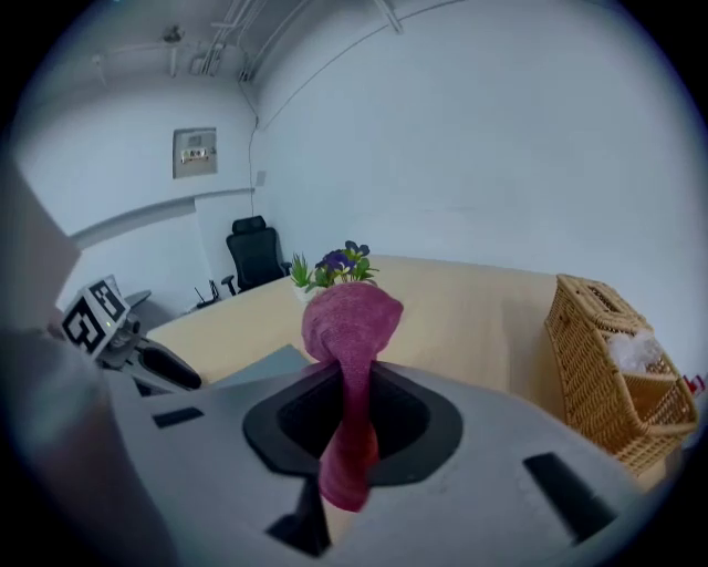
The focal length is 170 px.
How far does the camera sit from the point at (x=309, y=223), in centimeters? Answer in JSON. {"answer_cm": 129.7}
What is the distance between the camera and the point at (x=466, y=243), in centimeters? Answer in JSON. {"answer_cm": 61.9}
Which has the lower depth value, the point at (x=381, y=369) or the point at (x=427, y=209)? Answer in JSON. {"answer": "point at (x=381, y=369)"}
